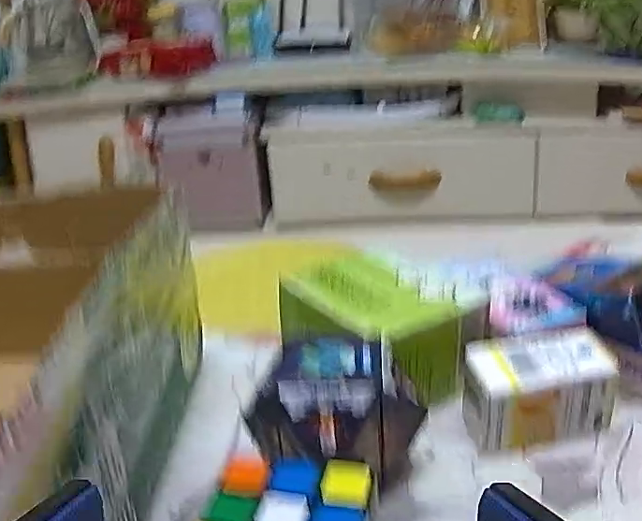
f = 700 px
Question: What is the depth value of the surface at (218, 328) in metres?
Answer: 0.405

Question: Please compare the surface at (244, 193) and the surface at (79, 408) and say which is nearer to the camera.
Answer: surface at (79, 408)

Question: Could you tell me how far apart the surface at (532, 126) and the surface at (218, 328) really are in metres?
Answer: 1.006

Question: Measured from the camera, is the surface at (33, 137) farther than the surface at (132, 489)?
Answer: Yep.

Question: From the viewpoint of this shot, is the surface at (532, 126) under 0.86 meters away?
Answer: Nope.

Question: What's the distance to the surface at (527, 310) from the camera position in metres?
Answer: 0.319

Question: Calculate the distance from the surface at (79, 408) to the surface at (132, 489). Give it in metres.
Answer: 0.057

